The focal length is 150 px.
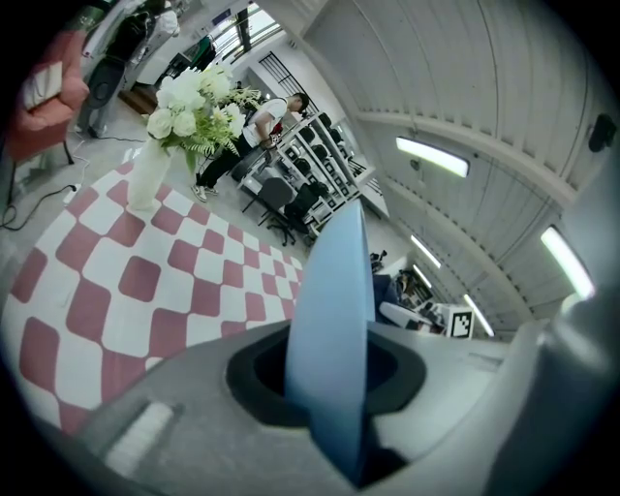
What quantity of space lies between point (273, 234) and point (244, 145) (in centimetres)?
142.5

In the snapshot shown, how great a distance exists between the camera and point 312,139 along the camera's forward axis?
2293mm

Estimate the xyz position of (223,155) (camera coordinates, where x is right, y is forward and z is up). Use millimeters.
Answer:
(-1080, 1343, 1036)

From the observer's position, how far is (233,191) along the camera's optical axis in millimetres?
2151

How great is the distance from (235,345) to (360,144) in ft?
13.056

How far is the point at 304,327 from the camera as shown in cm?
8.1

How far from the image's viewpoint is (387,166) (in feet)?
10.515

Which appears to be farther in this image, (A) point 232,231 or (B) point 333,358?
(A) point 232,231

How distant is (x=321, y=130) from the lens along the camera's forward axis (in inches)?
86.90

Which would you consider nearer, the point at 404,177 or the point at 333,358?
the point at 333,358

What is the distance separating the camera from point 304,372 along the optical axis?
67 millimetres

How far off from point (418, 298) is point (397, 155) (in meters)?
4.406

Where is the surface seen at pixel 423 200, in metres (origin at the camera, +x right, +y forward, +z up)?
(2.475, 2.898, 1.073)

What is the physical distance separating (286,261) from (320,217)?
3.007 metres

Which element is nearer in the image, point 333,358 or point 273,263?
point 333,358

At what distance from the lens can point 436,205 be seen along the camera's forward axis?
2.602 m

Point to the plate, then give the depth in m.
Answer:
(333, 329), 0.074 m

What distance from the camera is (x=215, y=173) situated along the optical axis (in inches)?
56.85
